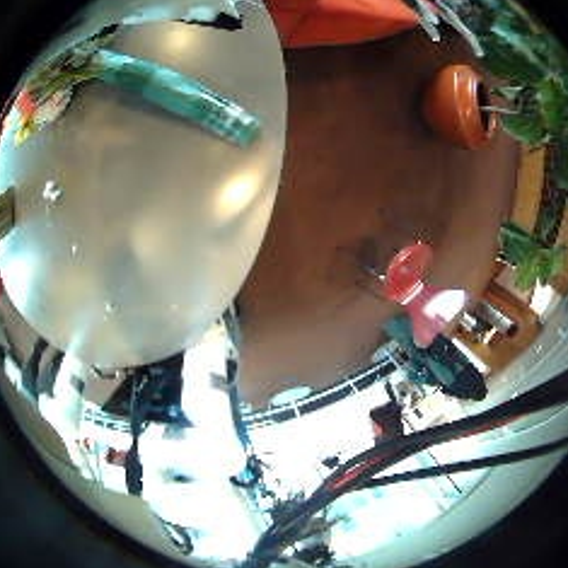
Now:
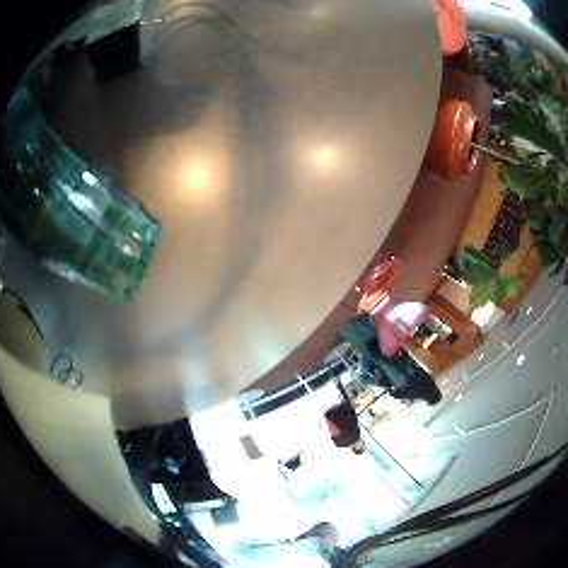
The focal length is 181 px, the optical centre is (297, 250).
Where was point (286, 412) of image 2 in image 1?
[330, 411]
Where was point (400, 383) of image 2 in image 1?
[446, 380]
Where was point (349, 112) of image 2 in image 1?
[190, 150]
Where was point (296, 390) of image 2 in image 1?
[342, 390]
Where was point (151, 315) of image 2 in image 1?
[139, 252]
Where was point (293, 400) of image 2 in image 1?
[338, 399]
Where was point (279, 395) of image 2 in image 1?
[324, 395]
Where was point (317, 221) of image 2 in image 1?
[196, 203]
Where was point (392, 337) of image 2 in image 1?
[423, 327]
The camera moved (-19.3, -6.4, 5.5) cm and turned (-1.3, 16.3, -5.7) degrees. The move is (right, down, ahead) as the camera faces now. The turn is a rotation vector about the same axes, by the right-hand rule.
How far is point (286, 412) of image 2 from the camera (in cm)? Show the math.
Match in image 1: (330, 411)
Lens distortion: too large to triangulate
Estimated depth ≈ 232.5 cm
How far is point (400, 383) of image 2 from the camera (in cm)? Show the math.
Match in image 1: (446, 380)
Lens distortion: too large to triangulate
Estimated depth ≈ 158.9 cm
